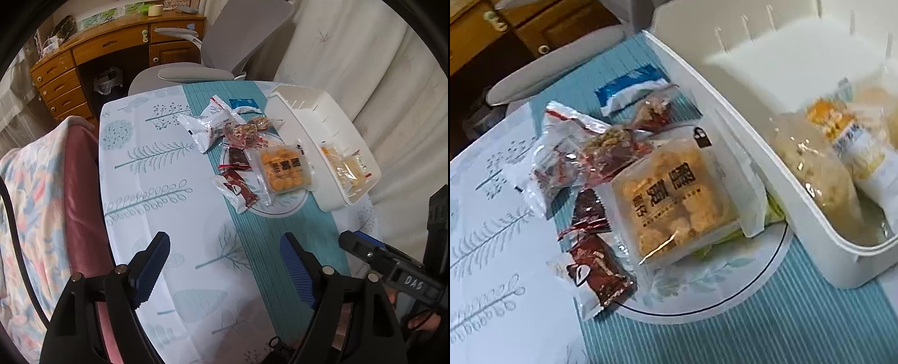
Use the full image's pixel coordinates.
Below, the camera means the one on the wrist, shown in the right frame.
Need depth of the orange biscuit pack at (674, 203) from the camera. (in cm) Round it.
26 centimeters

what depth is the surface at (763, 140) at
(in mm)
223 millimeters

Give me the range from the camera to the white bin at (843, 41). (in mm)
389 millimeters

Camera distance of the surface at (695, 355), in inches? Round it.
10 inches

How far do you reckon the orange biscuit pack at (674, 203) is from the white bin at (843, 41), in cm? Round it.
31 centimeters

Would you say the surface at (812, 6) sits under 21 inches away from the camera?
Yes

